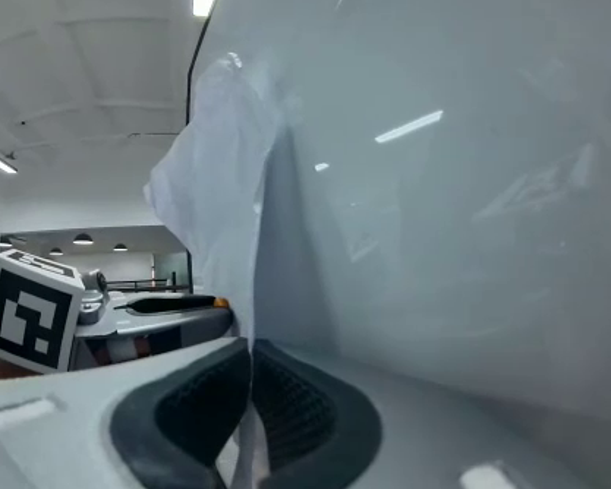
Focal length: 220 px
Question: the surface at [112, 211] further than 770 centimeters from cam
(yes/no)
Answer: No.

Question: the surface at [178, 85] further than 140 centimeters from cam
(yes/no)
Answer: Yes.

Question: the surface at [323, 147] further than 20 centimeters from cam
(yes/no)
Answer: No.

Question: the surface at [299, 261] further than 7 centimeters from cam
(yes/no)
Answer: Yes.

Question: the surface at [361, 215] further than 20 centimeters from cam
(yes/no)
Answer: No.

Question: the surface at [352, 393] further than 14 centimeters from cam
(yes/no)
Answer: No.

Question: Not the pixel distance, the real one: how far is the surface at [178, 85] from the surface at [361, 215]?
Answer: Around 365.6 centimeters.

